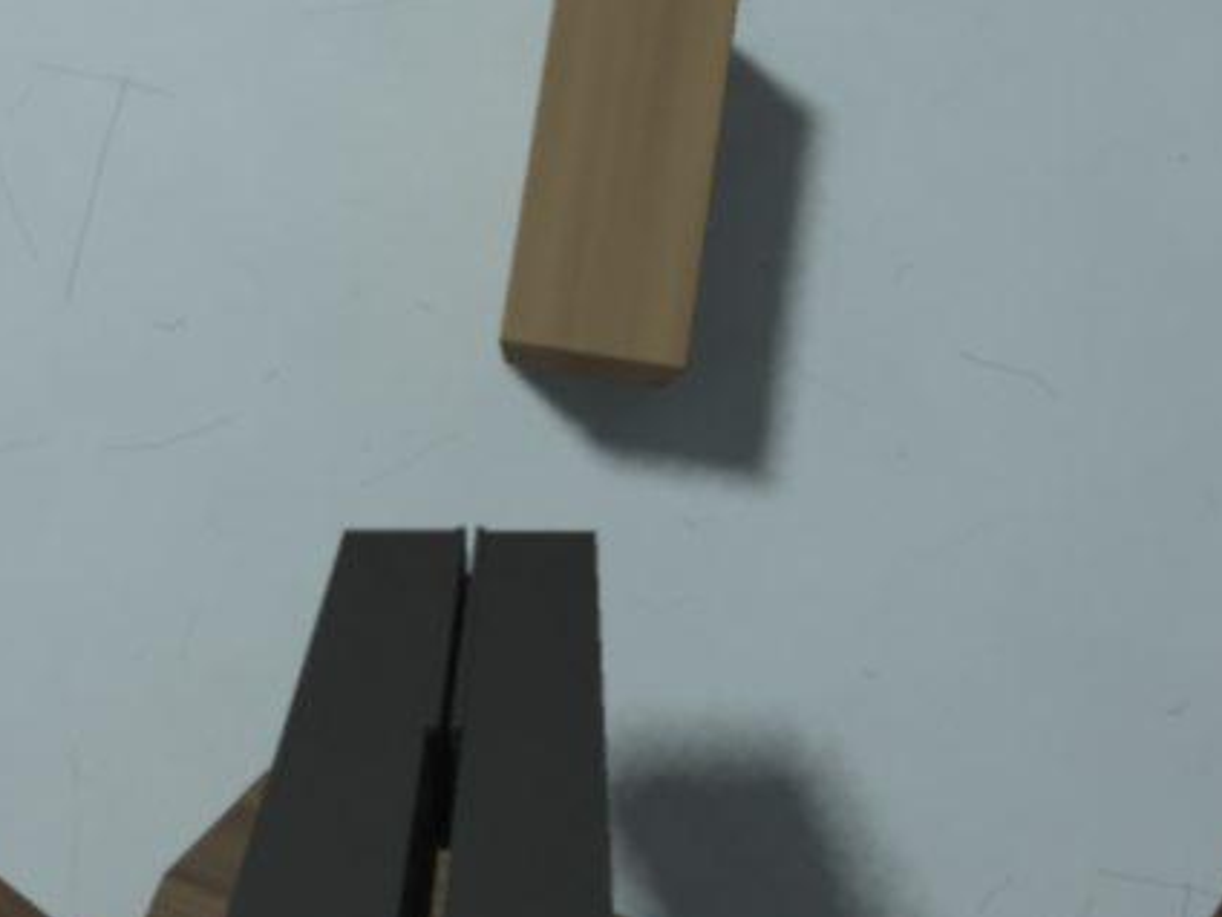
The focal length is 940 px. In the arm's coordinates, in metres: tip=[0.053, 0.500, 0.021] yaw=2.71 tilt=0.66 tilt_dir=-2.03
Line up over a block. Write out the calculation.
Block: pixel (621, 157)
Where the gripper would land, going straight down: (492, 561)
Gap right in the picture ≈ 0.019 m
Gap up in the picture ≈ 0.059 m
Picture right, in the arm's axes = (cos(yaw), sin(yaw)) = (cos(2.71), sin(2.71)) = (-0.908, 0.418)
Picture up, in the arm's axes = (-sin(yaw), cos(yaw)) = (-0.418, -0.908)
Move = gap right × picture right + gap up × picture up = 0.019 × (-0.908, 0.418) + 0.059 × (-0.418, -0.908) = (-0.042, -0.046) m
New position = tip + move = (0.053, 0.500) + (-0.042, -0.046) = (0.011, 0.454) m
Distance to move = √((-0.042)² + (-0.046)²) = 0.062 m
Already lined up (within 0.02 m)? 0.062 ≥ 0.02, so no
